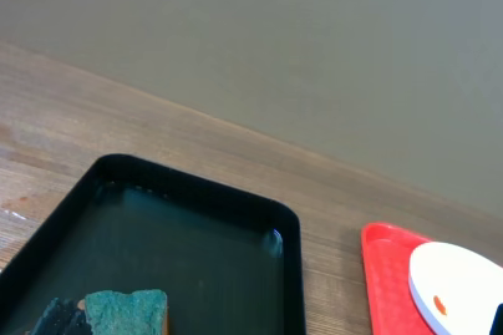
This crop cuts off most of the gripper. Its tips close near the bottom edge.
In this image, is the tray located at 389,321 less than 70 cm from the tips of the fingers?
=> Yep.
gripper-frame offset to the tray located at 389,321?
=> 8.3 cm right; 19.8 cm down; 20.1 cm forward.
